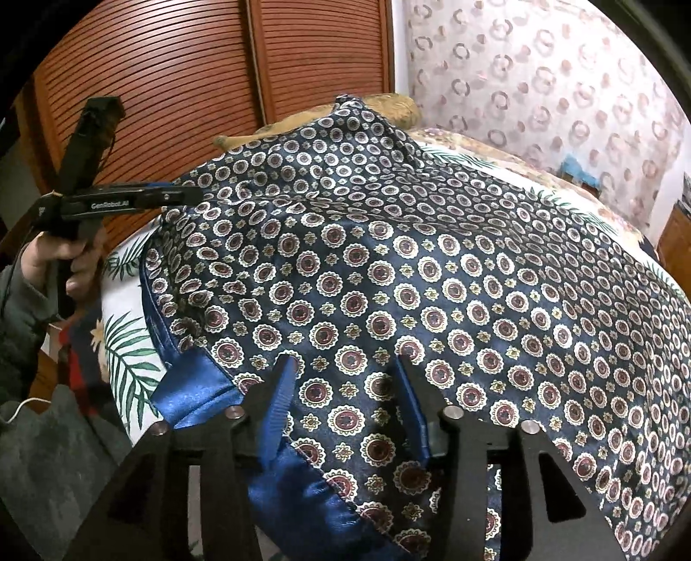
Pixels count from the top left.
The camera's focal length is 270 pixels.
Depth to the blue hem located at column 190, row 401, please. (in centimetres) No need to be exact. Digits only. 10
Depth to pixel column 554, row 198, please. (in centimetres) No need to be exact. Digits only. 23
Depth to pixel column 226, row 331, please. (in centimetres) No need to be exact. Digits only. 13
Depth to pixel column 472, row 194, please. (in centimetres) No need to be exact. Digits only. 22
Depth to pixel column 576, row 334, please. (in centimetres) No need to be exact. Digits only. 12
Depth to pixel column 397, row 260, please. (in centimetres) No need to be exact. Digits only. 15
